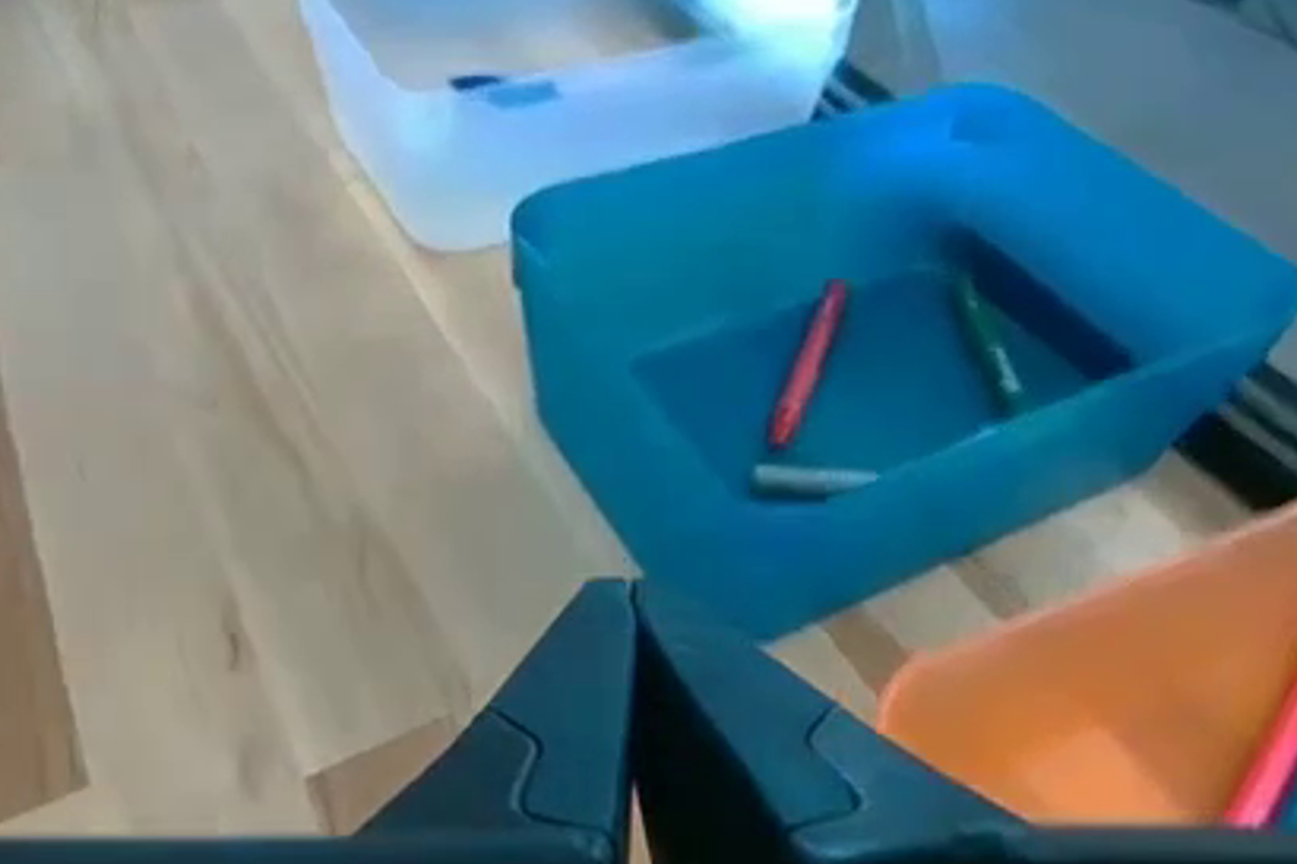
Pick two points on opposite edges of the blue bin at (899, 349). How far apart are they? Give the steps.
True size ≈ 19.4 cm
Edge pixels: (564, 458), (1169, 185)
Apparent size = √((1169 - 564)² + (458 - 185)²) = 664 px
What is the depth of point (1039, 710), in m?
0.24
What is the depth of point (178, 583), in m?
0.27
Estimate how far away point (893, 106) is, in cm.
32.5
